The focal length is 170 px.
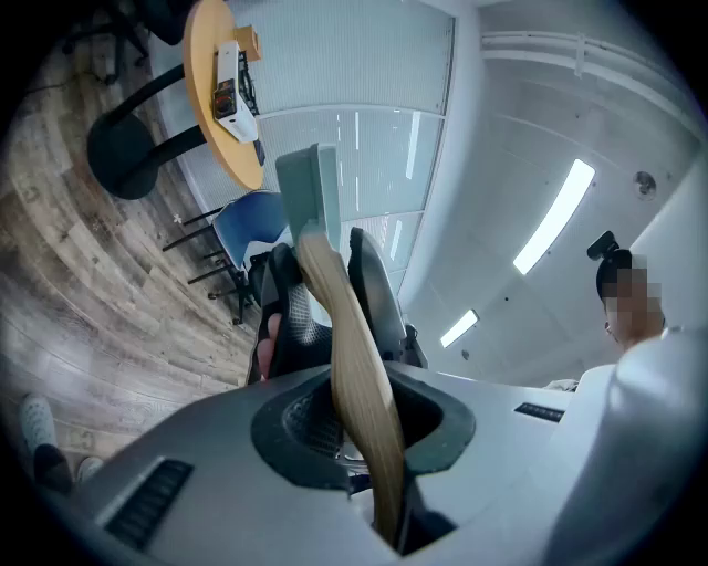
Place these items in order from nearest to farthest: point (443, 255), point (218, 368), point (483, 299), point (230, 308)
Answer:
1. point (218, 368)
2. point (230, 308)
3. point (483, 299)
4. point (443, 255)

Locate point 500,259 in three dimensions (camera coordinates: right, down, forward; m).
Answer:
(2.040, -0.319, 1.891)

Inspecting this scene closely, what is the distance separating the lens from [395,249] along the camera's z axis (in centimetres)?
223.0

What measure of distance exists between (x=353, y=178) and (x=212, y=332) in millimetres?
1729

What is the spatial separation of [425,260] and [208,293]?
2.834m

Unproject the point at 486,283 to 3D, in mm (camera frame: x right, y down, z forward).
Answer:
(1989, 25, 2148)

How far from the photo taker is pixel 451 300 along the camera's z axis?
2.713 meters

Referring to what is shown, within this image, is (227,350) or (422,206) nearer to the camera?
(227,350)

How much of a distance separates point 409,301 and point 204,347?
3602mm

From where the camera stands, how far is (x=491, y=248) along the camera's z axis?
1959 millimetres

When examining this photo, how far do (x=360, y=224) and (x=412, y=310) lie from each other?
275.1cm

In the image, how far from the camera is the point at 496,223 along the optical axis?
5.867 ft

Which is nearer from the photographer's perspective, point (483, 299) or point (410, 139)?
point (410, 139)

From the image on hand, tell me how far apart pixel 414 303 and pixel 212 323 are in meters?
3.633

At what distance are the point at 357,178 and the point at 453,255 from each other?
81.59 inches

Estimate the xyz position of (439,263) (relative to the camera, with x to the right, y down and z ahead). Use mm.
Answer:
(1518, -328, 2786)

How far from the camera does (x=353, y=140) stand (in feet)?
3.606

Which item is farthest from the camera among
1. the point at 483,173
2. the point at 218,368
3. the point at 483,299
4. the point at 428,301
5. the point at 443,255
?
the point at 428,301

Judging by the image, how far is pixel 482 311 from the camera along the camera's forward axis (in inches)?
87.27

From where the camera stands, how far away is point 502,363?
178.8cm

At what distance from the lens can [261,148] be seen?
2.401 feet

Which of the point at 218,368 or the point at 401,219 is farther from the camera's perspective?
the point at 401,219

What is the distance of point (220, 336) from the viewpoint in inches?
43.80
